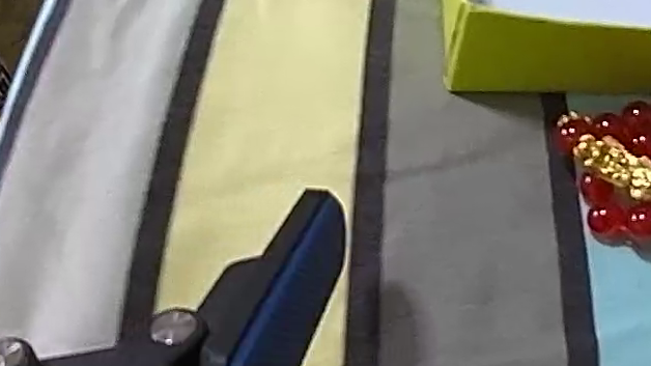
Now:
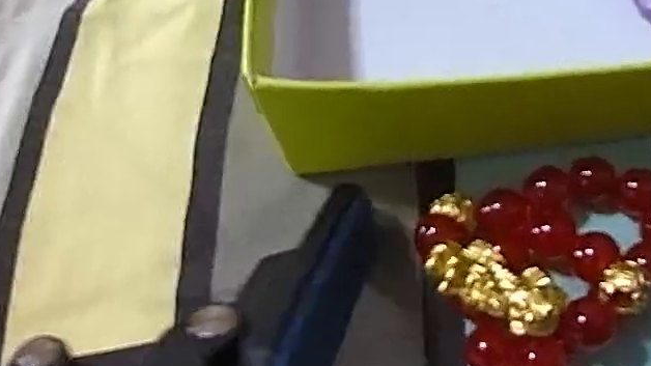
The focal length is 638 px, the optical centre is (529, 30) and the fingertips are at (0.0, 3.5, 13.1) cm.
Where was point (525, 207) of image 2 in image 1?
[625, 125]
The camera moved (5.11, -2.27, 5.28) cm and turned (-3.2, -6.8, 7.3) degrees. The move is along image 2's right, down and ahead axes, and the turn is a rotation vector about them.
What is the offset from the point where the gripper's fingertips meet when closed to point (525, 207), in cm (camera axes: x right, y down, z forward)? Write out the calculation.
In image 1: (625, 125)
Lens distortion: small
Without the rotation = (625, 125) rotated by (3.2, 6.8, -7.3) degrees = (713, 73)
Shift in x = 713 - 525 = 188 px
Pixels from centre = 713 - 529 = 184 px
Depth = (focal length × move right - pixels from centre × move ahead) / shift = (638 × 5.11 - 184 × 5.28) / 188 = (3260.18 - 971.52) / 188 = 2288.66 / 188 = 12.2 cm
Right of the camera = (x - centre x) × depth / focal length = (525 - 529) × 12.2 / 638 = -0.1 cm
Down from the camera = (y - centre y) × depth / focal length = (207 - 30) × 12.2 / 638 = 3.4 cm
Offset = (right, down, depth) - fingertips = (-0.1, 3.4, 12.2) - (0.0, 3.5, 13.1) = (-0.1, -0.1, -0.9) cm
Between the fingers? yes
